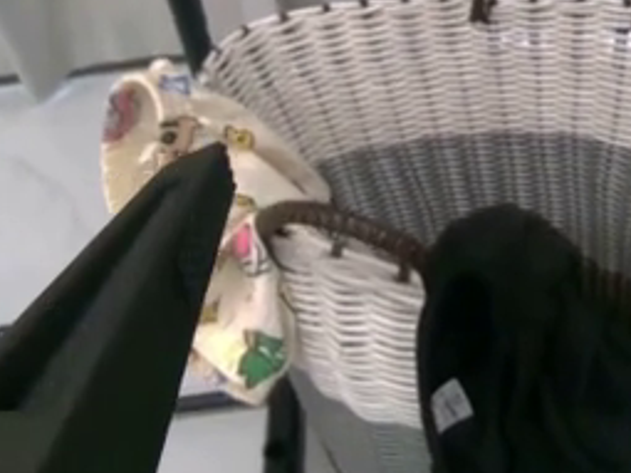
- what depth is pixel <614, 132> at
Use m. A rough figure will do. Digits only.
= 0.67
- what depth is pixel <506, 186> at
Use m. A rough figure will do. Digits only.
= 0.76
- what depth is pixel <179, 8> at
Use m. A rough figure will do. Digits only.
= 0.68
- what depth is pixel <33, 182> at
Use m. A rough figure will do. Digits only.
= 1.31
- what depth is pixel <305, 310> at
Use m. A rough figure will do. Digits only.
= 0.48
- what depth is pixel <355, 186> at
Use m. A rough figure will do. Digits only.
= 0.78
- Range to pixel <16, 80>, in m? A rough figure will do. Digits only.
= 1.52
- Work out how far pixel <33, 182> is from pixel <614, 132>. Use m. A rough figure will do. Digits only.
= 0.93
